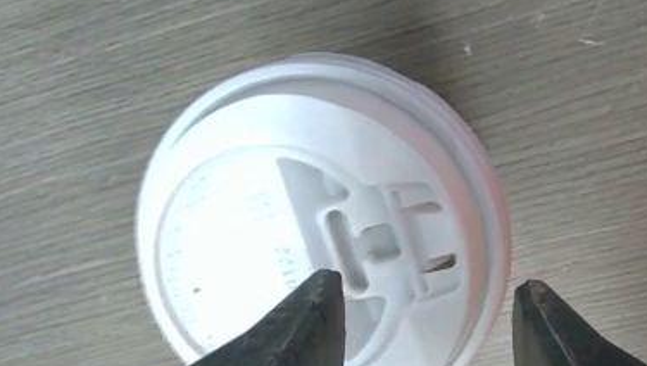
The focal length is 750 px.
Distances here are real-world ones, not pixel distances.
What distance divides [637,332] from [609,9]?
0.370 ft

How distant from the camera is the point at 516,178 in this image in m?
0.25

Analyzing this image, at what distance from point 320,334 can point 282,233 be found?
0.174 ft

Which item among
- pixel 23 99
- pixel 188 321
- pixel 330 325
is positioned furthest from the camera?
pixel 23 99

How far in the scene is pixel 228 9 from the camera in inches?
10.66

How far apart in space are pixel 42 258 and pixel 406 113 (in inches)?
7.92

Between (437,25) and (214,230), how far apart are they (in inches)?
4.64

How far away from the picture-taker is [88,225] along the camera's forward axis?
0.30 m

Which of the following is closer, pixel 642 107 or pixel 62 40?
pixel 642 107

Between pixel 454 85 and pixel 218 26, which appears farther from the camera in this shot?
pixel 218 26

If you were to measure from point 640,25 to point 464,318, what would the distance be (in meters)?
0.13

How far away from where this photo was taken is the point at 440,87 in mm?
254

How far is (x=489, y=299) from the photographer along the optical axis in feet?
0.56

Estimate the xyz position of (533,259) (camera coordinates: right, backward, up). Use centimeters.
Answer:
(7.5, -25.6, -2.7)

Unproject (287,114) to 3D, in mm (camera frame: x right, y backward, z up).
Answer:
(-7, -163, 14)

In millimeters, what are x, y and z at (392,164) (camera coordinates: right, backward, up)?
(15, -159, 4)

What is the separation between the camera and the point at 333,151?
0.16 meters

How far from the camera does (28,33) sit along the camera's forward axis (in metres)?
0.29

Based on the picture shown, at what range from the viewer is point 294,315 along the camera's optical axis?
0.393ft

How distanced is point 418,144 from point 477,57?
0.332 feet

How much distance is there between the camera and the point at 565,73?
241 millimetres

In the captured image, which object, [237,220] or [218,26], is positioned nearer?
[237,220]

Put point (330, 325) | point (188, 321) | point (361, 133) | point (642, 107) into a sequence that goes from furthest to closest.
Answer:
1. point (642, 107)
2. point (188, 321)
3. point (361, 133)
4. point (330, 325)
